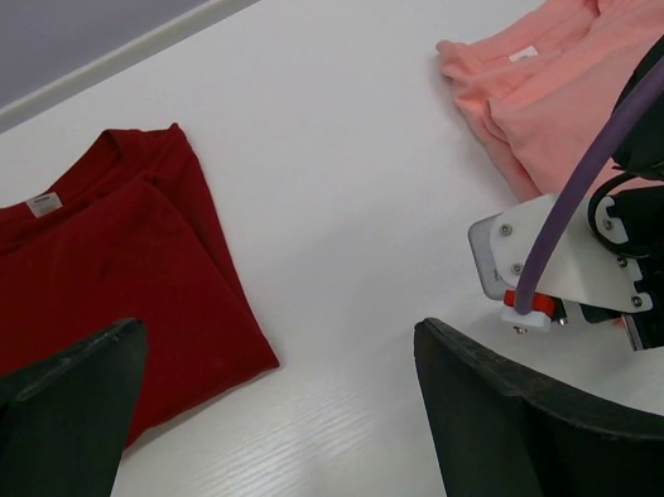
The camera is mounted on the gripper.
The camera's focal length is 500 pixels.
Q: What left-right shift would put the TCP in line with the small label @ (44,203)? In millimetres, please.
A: left by 214 millimetres
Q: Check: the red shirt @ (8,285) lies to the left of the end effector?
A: yes
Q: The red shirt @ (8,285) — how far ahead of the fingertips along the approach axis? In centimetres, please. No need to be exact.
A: 16 centimetres
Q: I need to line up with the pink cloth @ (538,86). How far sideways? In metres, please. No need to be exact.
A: right by 0.20 metres
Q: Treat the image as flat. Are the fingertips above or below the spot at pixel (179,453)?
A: above
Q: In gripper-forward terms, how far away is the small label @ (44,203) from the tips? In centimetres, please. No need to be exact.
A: 24 centimetres
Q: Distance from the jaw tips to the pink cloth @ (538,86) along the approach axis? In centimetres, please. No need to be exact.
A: 28 centimetres
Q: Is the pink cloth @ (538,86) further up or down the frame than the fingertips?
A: up
